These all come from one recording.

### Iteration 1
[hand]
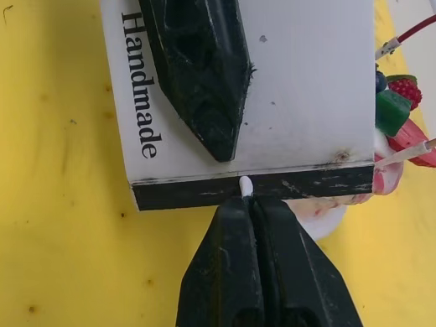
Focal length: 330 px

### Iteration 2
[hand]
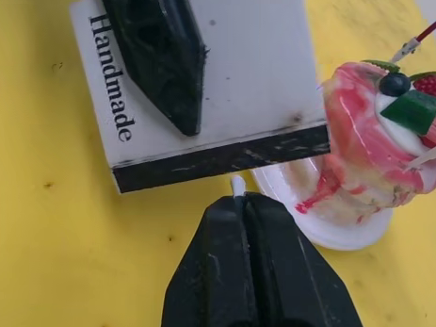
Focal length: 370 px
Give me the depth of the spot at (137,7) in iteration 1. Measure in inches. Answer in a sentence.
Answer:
From where the picture was taken, the spot at (137,7) in iteration 1 is about 4.2 inches away.
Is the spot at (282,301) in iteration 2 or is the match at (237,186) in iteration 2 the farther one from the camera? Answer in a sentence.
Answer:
Of the spot at (282,301) in iteration 2 and the match at (237,186) in iteration 2, the one with the larger depth is the match at (237,186) in iteration 2.
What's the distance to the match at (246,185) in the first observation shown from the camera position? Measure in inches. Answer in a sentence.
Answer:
The distance between the lens and the match at (246,185) in the first observation shown is 4.3 inches.
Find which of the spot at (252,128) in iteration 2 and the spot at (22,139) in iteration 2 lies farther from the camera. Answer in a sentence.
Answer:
Between the spot at (252,128) in iteration 2 and the spot at (22,139) in iteration 2, the more distant from the lens is the spot at (22,139) in iteration 2.
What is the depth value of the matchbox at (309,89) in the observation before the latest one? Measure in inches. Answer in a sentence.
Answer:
Looking through the camera, the matchbox at (309,89) in the observation before the latest one is about 4.0 inches away.
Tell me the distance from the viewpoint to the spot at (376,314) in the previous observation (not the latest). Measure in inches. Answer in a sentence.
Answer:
Relative to the camera, the spot at (376,314) in the previous observation (not the latest) sits at a depth of 9.5 inches.
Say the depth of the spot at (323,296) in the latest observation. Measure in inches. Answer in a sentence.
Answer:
The spot at (323,296) in the latest observation is at a depth of 2.6 inches.
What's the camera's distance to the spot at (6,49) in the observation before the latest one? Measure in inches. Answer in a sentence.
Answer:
Seen from the camera, the spot at (6,49) in the observation before the latest one lies at a depth of 5.8 inches.
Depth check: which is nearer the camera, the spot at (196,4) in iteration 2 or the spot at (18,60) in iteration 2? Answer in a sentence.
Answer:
Between the spot at (196,4) in iteration 2 and the spot at (18,60) in iteration 2, the lens is nearest to the spot at (196,4) in iteration 2.
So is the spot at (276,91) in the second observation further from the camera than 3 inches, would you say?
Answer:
Yes
